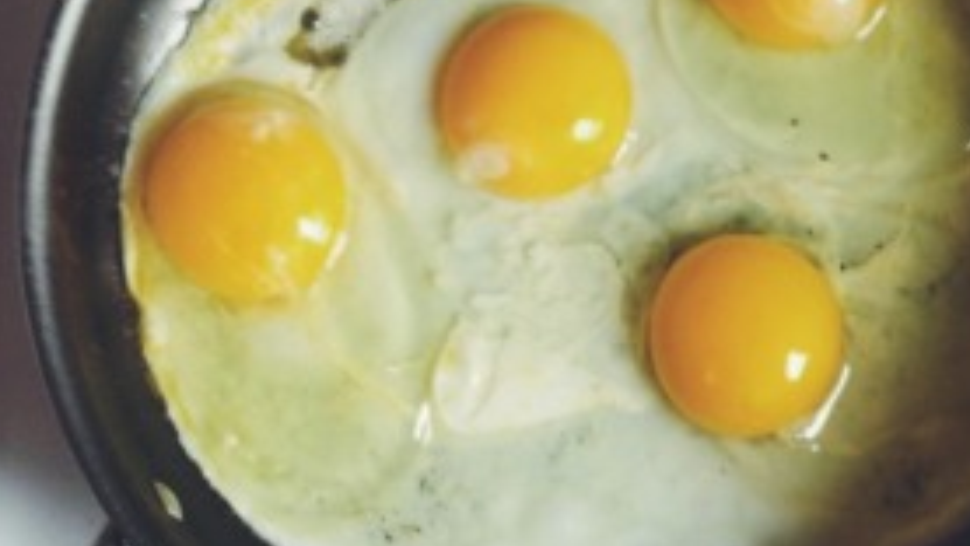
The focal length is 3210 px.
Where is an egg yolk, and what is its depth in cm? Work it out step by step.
Position in the image: (246, 194)
Edge pixels: (215, 89), (278, 302)
Size in the image = √((278 - 215)² + (302 - 89)²) = 222 px
Actual size ≈ 4.6 cm
Distance from the camera = focal length · actual size / size in the image = 3210 · 4.6 / 222 = 66.5 cm
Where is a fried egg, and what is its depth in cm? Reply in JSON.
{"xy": [607, 243], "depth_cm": 68.9}
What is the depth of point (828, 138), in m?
0.688
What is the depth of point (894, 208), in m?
0.685
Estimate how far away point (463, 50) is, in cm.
68.3
